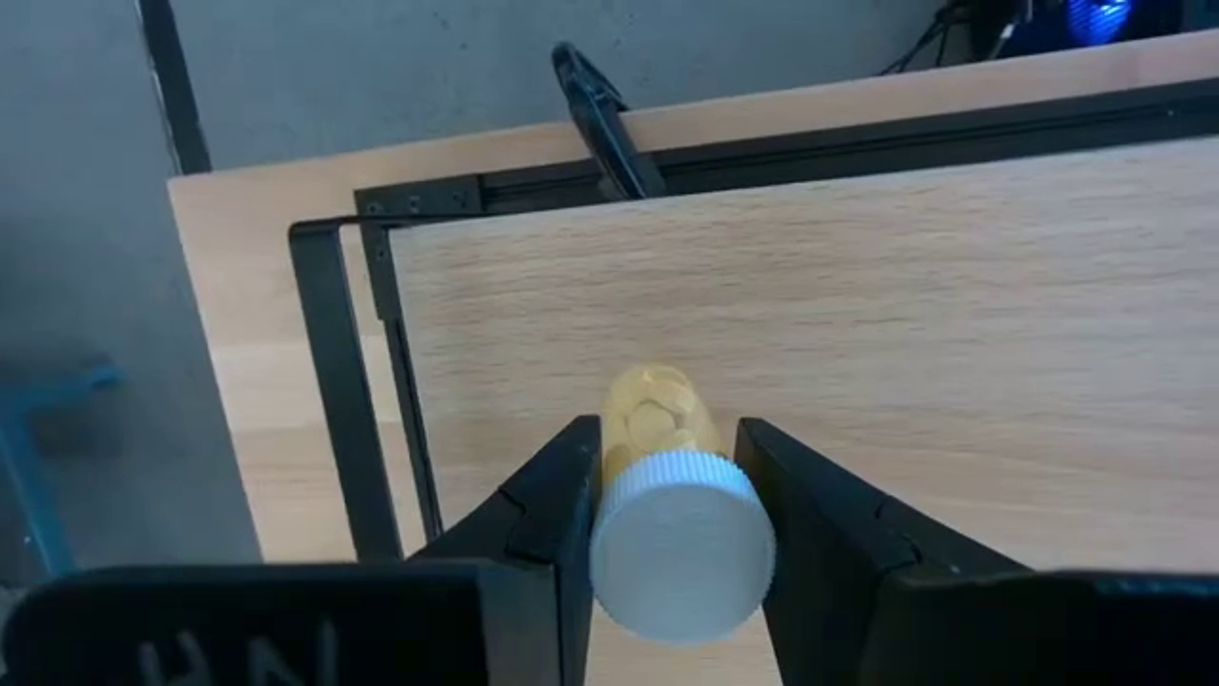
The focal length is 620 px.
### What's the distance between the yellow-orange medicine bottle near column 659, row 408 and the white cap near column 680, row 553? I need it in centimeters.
~3.9 centimetres

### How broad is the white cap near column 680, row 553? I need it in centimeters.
~2.3 centimetres

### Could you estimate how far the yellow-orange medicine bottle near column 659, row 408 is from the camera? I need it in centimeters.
~11.5 centimetres

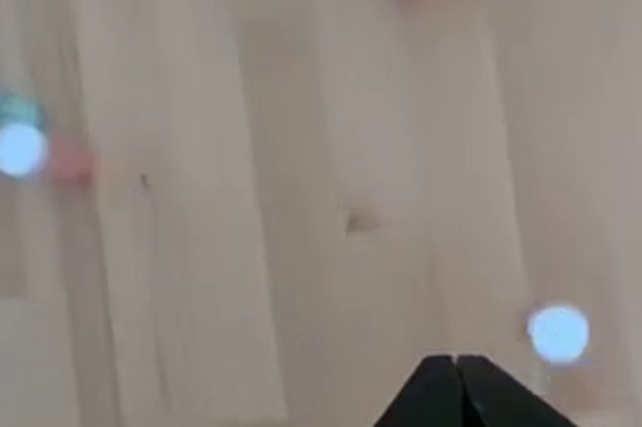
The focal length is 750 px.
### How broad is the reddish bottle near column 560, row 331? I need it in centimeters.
~2.8 centimetres

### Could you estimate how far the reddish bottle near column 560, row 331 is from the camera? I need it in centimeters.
~34.1 centimetres

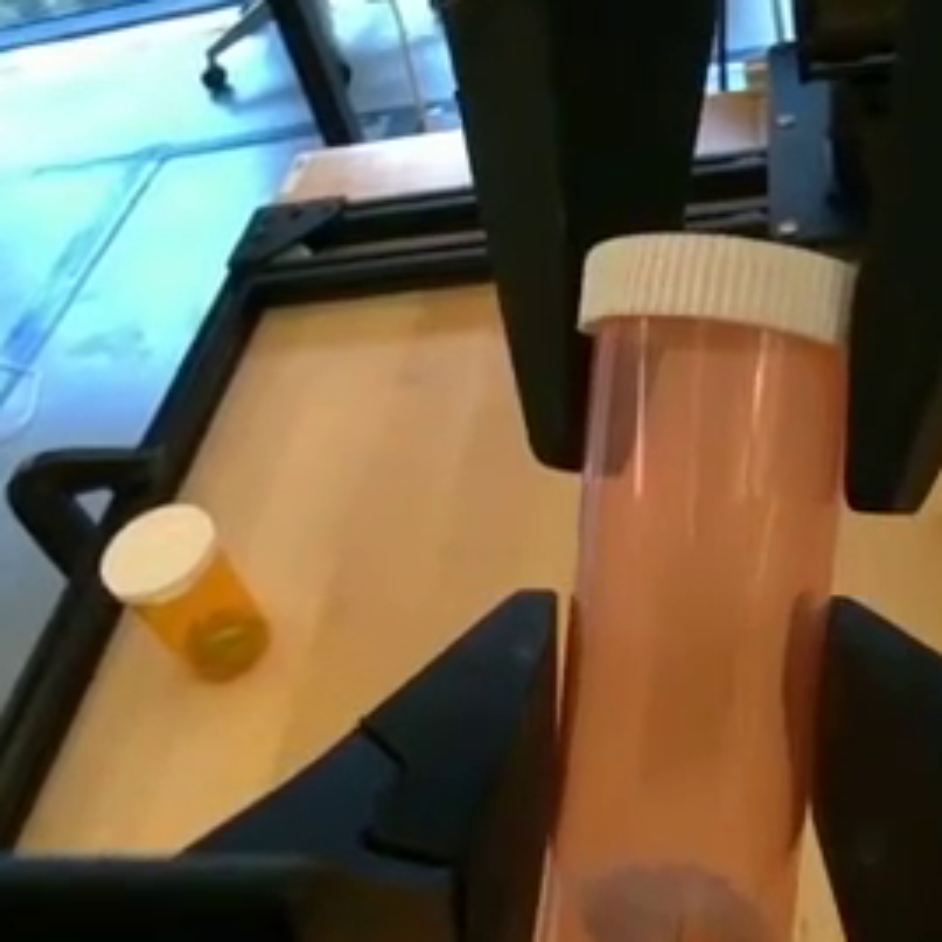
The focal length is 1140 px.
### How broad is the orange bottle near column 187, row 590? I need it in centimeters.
~4.0 centimetres

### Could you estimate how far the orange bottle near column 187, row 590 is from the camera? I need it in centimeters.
~43.4 centimetres

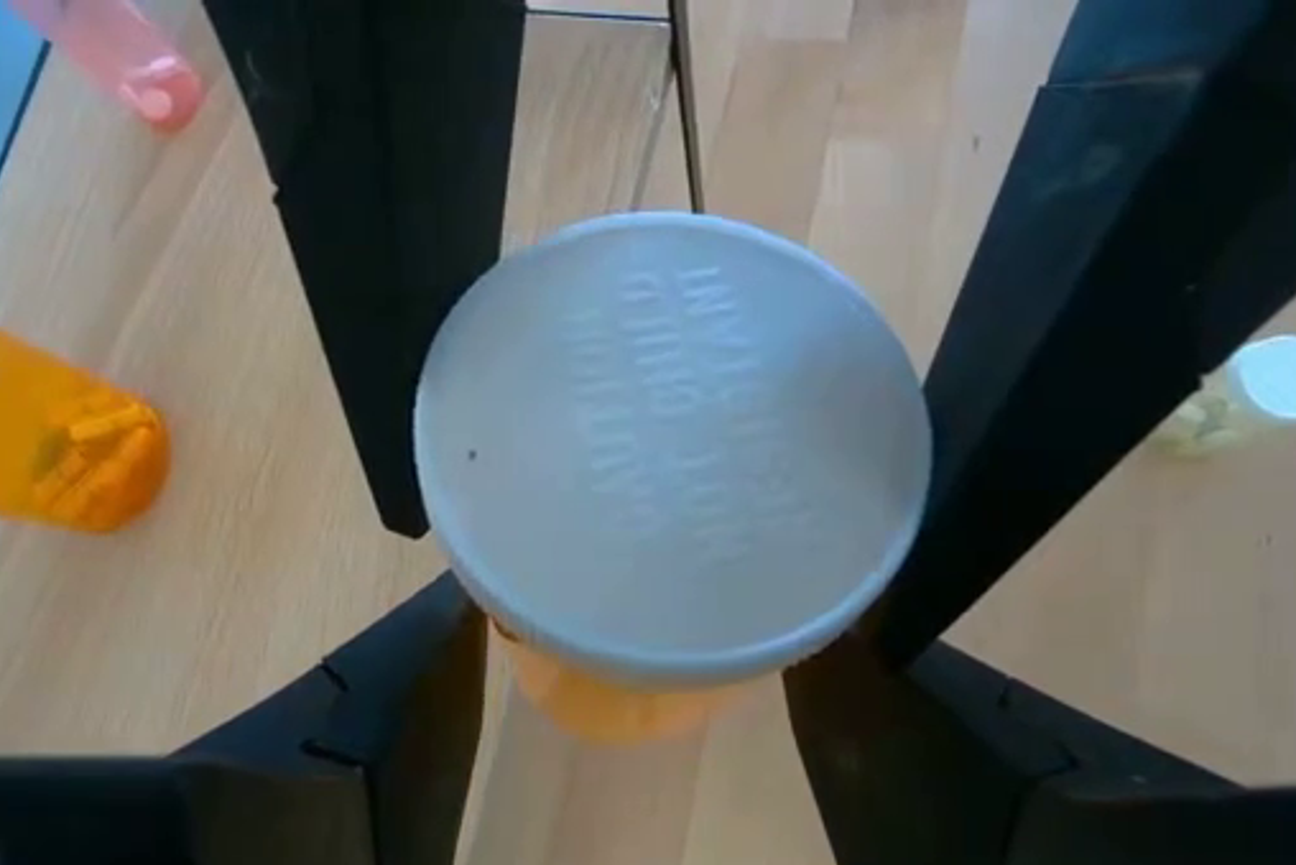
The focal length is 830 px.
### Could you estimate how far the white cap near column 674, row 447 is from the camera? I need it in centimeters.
~7.3 centimetres

